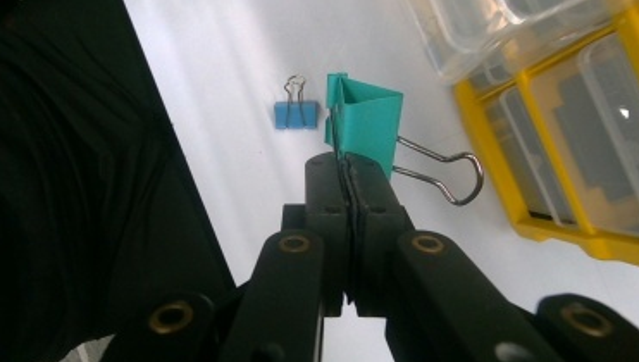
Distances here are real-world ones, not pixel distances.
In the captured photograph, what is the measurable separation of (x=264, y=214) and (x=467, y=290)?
338 millimetres

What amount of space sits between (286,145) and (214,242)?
0.155 meters

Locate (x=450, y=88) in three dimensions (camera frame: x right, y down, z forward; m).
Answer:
(0.134, -0.094, 0.385)

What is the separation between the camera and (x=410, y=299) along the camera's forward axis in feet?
0.224

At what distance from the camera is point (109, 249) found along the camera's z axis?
438 mm

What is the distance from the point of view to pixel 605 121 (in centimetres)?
19.8

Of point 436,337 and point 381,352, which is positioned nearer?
point 436,337

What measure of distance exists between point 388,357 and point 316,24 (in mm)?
354

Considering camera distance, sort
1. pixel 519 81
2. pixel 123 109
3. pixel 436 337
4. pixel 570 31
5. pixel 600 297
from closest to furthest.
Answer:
pixel 436 337, pixel 570 31, pixel 519 81, pixel 600 297, pixel 123 109

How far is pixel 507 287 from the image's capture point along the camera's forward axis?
38.4 centimetres

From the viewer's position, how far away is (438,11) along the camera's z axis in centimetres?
34.6

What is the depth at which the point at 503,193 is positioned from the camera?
360 millimetres

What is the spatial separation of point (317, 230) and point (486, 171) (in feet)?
1.132

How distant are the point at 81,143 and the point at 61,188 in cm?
5.8

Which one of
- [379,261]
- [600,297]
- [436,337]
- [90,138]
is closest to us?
[436,337]

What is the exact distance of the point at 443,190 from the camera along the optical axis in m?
0.383

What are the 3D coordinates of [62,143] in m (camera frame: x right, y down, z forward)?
(-0.281, -0.041, 0.398)

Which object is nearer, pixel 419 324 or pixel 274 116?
pixel 419 324

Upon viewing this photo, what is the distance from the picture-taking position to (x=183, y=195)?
1.535 feet

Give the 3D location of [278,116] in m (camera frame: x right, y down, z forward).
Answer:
(-0.042, -0.065, 0.374)

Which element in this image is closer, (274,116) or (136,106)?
(274,116)

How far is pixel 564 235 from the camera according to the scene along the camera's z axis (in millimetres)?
289

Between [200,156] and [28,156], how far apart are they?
174 millimetres
